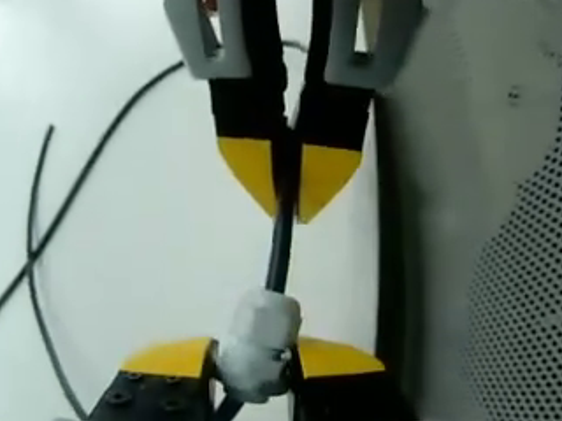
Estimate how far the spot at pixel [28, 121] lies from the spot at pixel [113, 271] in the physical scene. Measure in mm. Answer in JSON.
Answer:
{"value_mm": 261}
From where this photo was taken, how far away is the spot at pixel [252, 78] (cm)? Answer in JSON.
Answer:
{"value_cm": 10.8}
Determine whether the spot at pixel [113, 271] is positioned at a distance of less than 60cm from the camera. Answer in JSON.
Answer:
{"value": true}
